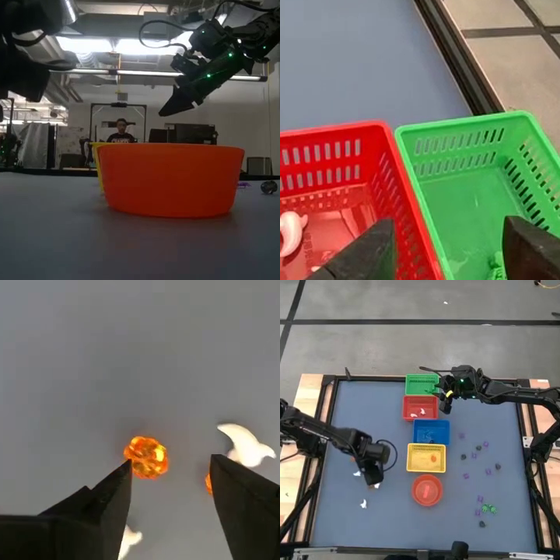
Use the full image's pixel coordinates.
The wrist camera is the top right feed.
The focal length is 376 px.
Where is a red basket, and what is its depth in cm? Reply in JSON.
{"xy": [321, 235], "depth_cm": 26.4}
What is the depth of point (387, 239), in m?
0.090
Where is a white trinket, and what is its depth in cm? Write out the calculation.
Pixel: (285, 230)
Opposite edges: (286, 211), (297, 249)
Size in the image = √((297 − 286)² + (249 − 211)²) = 40 px
Real size ≈ 2.7 cm
Distance from the camera = focal length × real size ÷ size in the image = 376 × 2.7 ÷ 40 = 25.4 cm
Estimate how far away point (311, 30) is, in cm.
39.8
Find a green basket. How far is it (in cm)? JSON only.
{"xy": [506, 189], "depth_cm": 31.1}
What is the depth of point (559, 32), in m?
2.046
